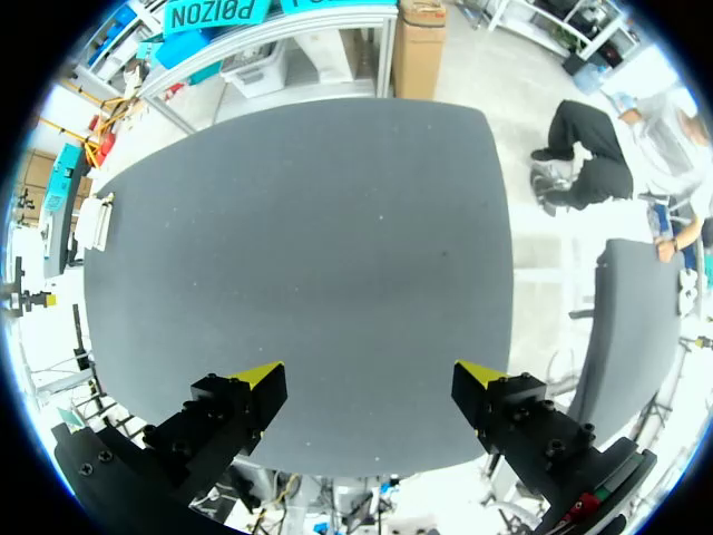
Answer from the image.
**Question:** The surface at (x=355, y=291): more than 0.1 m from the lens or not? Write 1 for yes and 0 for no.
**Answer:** 1

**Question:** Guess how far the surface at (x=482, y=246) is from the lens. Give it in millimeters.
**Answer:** About 335 mm.

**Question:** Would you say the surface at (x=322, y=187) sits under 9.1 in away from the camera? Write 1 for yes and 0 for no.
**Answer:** 0

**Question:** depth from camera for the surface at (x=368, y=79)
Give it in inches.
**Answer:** About 38 in.

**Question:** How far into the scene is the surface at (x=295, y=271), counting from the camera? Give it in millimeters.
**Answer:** About 332 mm.

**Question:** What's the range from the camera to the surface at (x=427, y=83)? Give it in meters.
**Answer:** About 0.68 m.

